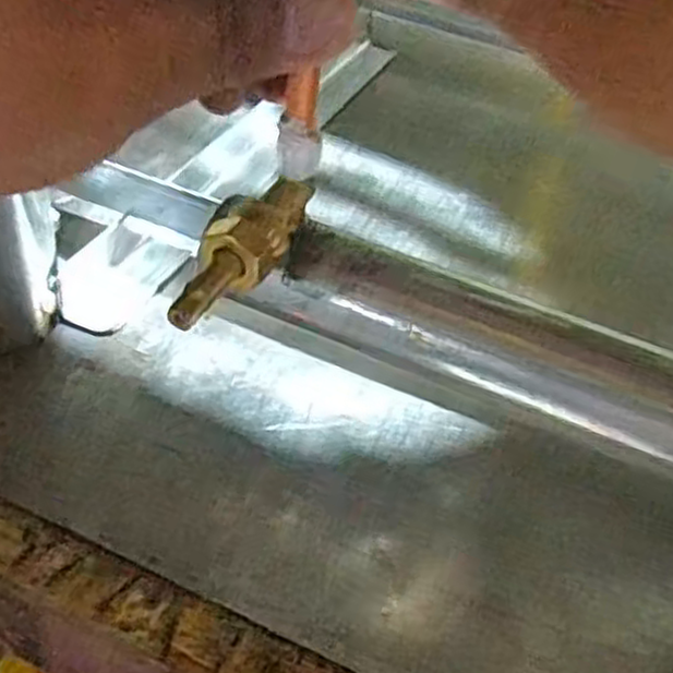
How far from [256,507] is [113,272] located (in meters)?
0.14

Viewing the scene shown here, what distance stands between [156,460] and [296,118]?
149mm

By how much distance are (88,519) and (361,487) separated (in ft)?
0.32

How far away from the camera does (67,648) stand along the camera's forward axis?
28.8cm

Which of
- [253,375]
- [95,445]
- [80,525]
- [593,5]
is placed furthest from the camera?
[253,375]

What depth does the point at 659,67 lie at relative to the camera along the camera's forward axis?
0.15 meters

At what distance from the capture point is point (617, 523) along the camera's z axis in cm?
30.7

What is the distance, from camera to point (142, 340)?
344 mm

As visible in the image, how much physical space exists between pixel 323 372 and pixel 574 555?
12.3 cm

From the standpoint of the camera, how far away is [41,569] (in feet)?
0.87

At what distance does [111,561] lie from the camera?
0.878ft

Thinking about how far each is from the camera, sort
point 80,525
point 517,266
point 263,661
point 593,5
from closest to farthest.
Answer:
1. point 593,5
2. point 263,661
3. point 80,525
4. point 517,266

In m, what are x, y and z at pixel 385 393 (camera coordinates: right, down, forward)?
(0.021, 0.024, 0.341)

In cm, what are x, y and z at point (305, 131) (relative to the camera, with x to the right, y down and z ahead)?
(-0.8, -5.4, 21.2)

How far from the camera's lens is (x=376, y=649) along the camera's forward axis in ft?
0.84

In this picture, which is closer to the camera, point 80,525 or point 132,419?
point 80,525

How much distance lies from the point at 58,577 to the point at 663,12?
23.3 cm

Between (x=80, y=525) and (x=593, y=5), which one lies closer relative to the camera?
(x=593, y=5)

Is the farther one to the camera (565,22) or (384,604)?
(384,604)

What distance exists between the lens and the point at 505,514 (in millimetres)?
305

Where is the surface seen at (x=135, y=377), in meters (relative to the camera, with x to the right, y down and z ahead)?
(-0.081, 0.017, 0.328)

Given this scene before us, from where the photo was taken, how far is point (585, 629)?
271 millimetres
